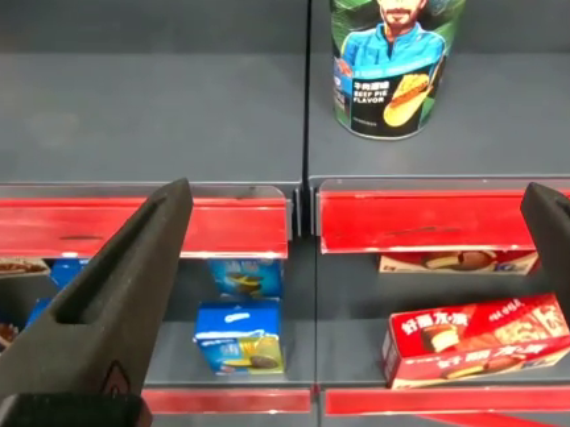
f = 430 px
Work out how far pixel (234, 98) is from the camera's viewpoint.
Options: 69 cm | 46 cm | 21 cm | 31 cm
31 cm
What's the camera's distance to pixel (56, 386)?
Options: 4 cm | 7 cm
7 cm
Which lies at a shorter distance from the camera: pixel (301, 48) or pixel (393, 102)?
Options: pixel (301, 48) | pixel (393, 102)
pixel (393, 102)
